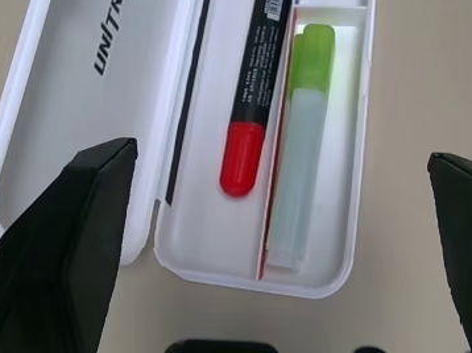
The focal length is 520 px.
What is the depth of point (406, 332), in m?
0.213
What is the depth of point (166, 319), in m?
0.231
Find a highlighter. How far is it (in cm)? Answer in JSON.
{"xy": [306, 144], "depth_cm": 23.0}
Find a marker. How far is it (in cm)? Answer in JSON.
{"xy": [256, 77], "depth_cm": 24.6}
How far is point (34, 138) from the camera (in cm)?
17.9
